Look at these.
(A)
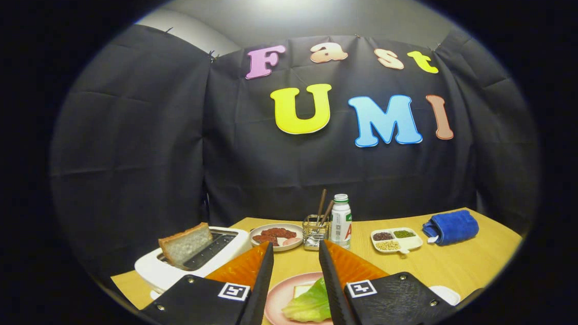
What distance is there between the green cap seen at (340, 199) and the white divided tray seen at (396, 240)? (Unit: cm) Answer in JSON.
{"result_cm": 25.5}
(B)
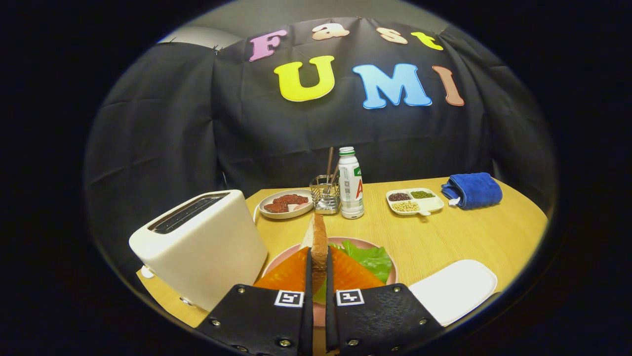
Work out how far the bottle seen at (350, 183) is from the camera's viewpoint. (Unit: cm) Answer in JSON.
{"result_cm": 38.3}
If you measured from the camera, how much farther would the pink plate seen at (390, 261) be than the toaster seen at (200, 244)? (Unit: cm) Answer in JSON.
{"result_cm": 6.6}
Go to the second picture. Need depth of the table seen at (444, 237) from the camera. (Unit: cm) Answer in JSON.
{"result_cm": 25.2}
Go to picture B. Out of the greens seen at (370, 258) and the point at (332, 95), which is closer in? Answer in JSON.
{"result": "greens seen at (370, 258)"}
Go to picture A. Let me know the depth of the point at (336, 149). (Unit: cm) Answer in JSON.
{"result_cm": 74.6}
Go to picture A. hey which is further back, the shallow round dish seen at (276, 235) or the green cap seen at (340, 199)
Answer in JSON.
{"result": "shallow round dish"}
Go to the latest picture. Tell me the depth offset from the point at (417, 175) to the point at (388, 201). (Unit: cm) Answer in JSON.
{"result_cm": -23.6}
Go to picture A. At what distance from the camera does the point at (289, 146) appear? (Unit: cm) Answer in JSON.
{"result_cm": 80.1}
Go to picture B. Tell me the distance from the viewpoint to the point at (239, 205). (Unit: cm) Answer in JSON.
{"result_cm": 22.7}
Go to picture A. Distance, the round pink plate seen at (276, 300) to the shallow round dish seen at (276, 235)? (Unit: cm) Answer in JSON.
{"result_cm": 32.4}
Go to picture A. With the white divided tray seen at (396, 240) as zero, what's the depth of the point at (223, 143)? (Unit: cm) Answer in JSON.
{"result_cm": 50.7}
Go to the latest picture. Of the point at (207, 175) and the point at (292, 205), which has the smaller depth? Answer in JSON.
{"result": "point at (292, 205)"}
